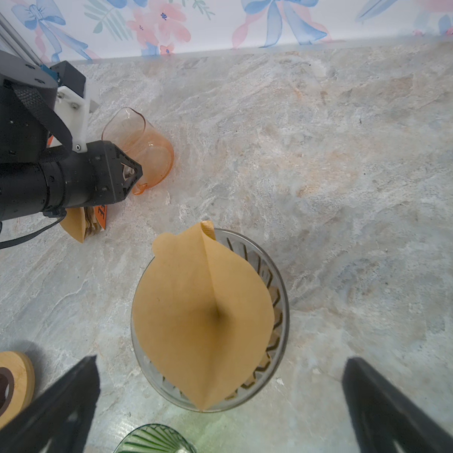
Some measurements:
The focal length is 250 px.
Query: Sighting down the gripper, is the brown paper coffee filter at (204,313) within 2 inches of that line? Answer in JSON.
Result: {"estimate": false}
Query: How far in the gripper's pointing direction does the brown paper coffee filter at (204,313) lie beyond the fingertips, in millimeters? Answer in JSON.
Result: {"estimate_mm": 108}
